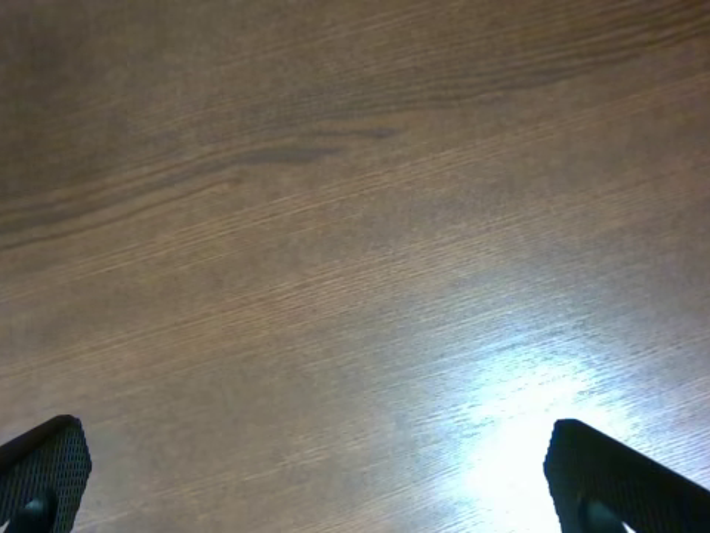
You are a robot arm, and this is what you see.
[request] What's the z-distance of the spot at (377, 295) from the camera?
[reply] ~30.8cm
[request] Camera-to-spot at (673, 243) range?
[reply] ~33.5cm
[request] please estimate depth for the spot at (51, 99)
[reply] ~27.3cm
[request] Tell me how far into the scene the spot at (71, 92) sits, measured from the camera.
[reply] ~27.4cm
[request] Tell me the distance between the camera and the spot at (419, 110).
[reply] ~30.6cm
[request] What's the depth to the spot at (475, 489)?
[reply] ~32.5cm
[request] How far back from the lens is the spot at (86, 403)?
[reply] ~28.5cm
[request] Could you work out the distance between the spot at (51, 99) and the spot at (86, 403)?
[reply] ~18.8cm
